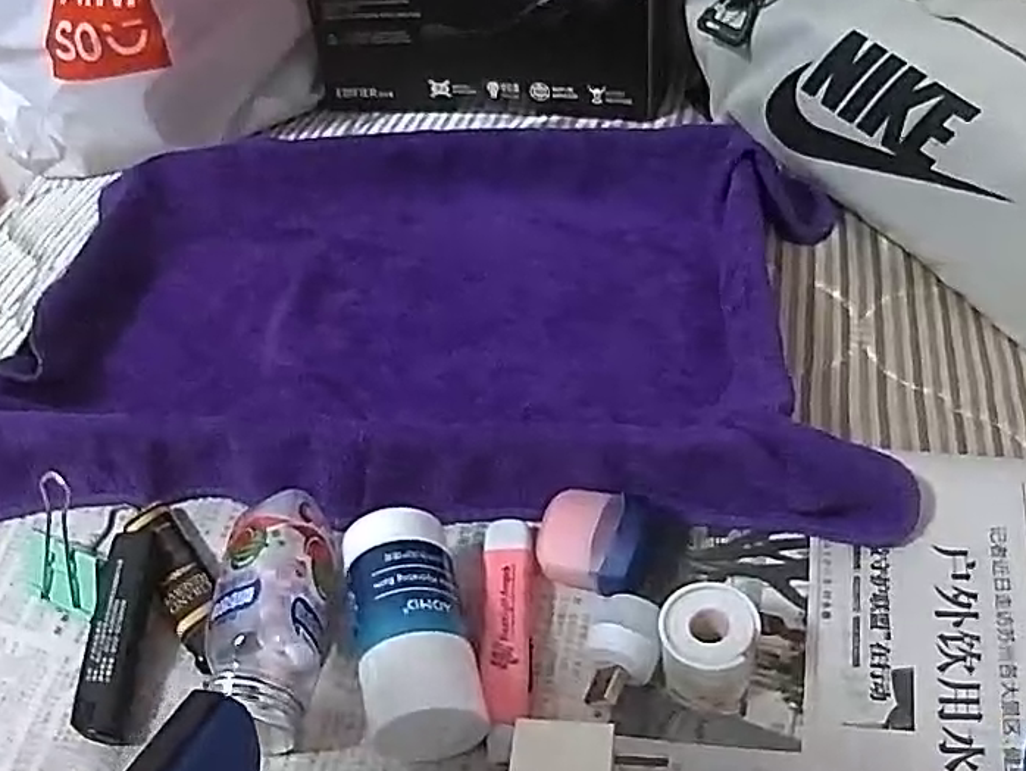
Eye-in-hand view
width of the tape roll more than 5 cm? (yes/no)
No.
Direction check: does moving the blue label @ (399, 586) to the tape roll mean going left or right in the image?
right
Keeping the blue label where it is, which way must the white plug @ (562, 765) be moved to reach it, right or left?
left
